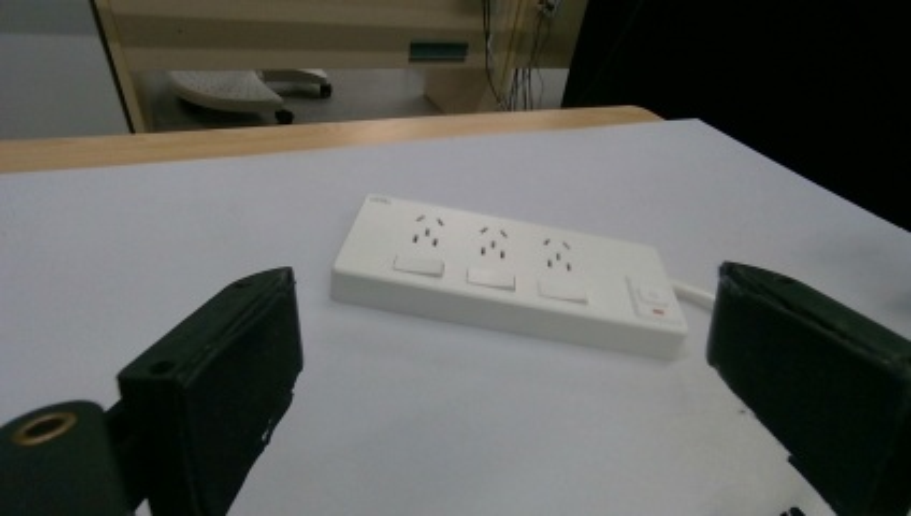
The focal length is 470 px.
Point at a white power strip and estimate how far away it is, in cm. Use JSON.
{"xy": [435, 263], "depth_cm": 28.3}
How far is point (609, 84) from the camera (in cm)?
149.2
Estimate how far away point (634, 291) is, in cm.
29.5
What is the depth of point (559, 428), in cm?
23.9
